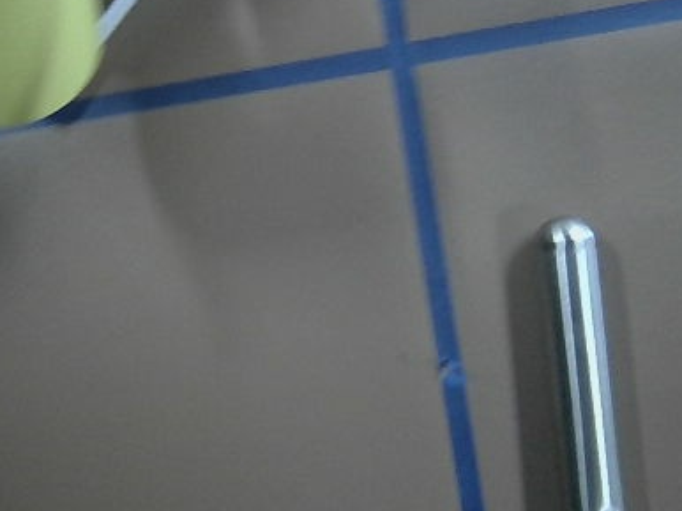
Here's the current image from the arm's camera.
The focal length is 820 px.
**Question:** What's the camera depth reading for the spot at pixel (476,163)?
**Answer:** About 344 millimeters

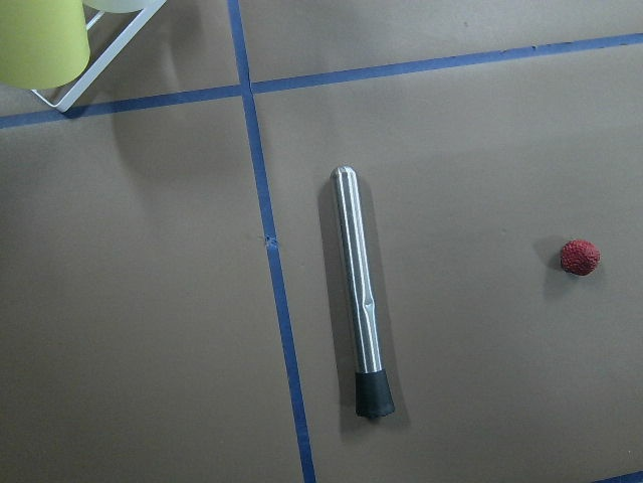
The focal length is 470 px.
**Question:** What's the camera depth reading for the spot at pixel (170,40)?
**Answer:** About 401 millimeters

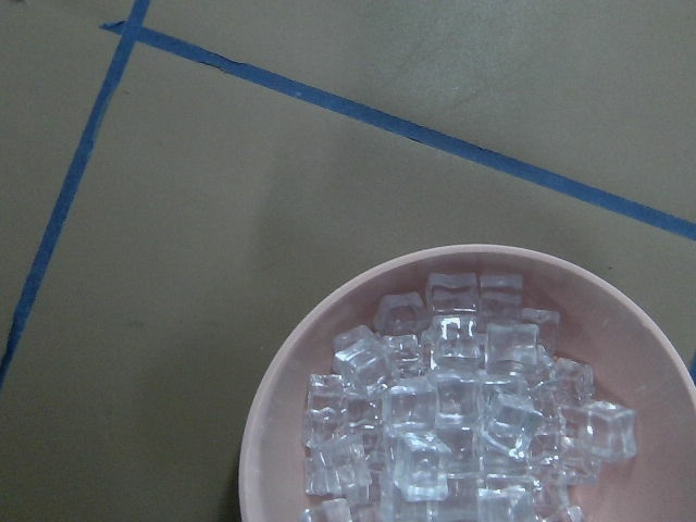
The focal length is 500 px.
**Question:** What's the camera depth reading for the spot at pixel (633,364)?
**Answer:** About 235 millimeters

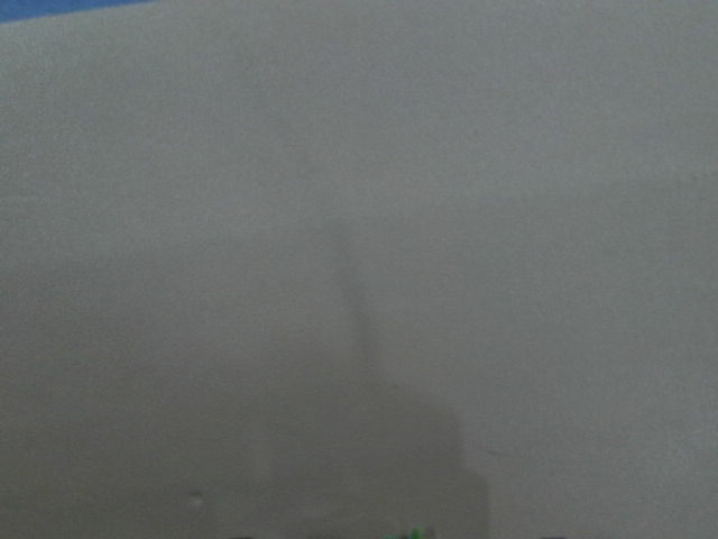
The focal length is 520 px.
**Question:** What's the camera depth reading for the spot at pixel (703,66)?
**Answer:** About 164 millimeters

